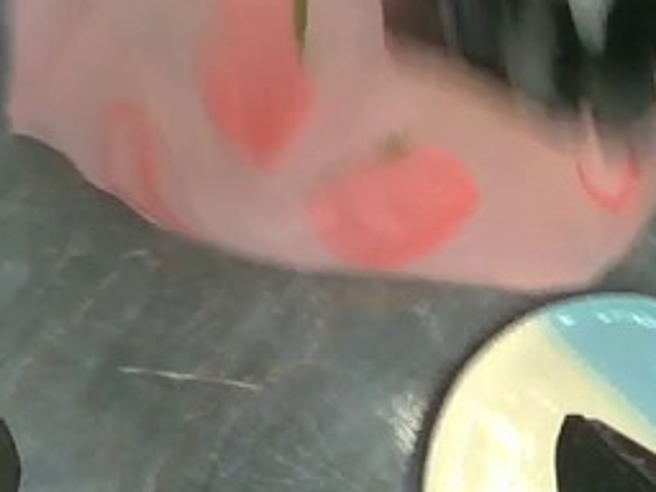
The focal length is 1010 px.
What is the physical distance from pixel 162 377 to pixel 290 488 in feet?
0.269

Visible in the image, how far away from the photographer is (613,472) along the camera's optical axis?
0.410 ft

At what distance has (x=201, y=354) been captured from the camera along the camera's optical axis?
48.6 cm

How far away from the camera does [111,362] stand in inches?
18.76

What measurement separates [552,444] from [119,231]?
0.240 meters

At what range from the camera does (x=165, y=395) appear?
0.479 metres

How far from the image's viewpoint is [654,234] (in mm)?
546

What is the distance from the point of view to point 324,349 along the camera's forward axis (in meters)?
0.498

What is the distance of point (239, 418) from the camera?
19.05 inches

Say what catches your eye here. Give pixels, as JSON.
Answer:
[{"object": "bag", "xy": [306, 134]}]

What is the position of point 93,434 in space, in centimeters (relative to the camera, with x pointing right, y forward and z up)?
(-11.1, 46.9, -8.9)

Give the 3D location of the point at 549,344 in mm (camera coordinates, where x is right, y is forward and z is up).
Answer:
(113, 515, -51)

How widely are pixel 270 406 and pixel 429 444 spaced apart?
8.2 centimetres

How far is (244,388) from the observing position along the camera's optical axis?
1.598 ft
